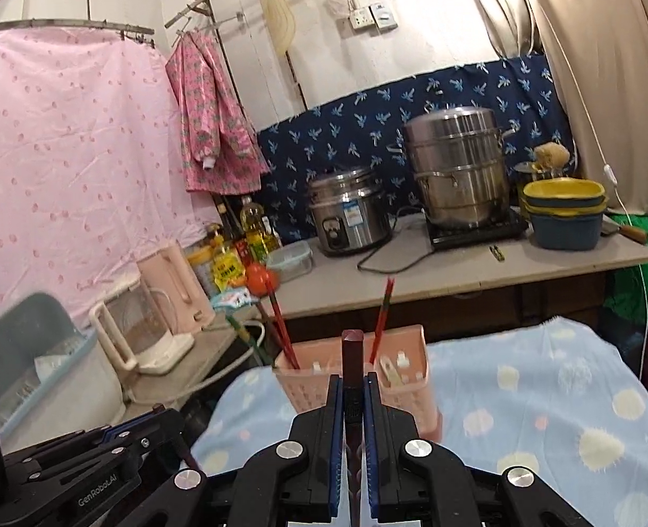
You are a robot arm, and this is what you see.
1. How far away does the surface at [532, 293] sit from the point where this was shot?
74.5cm
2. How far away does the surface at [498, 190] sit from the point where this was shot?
79.2cm
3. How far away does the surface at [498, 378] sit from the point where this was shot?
39.3cm
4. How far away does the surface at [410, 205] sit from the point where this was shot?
125.4cm
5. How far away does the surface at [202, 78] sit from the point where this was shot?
108.2cm
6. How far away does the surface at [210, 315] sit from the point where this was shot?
86.2cm
